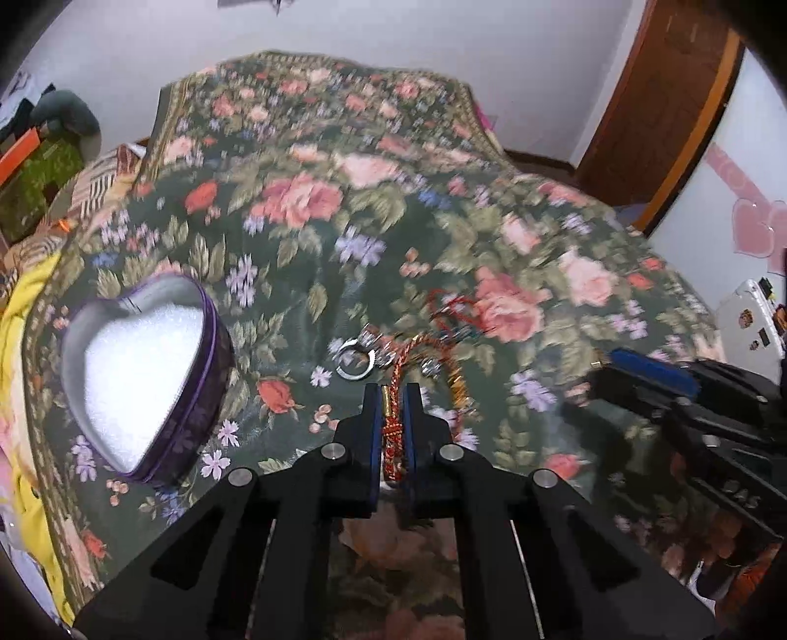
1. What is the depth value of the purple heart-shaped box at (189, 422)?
about 0.101 metres
